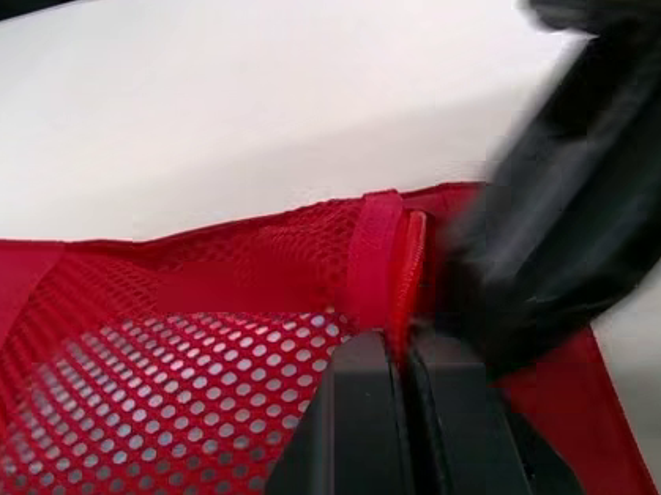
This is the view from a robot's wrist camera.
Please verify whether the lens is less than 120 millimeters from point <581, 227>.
yep
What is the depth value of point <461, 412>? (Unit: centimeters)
6.6 centimeters
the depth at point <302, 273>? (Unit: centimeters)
13.4 centimeters
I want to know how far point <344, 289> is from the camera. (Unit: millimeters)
118 millimeters
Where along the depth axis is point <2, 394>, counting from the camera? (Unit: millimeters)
143 millimeters
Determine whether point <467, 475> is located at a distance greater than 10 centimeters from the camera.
nope
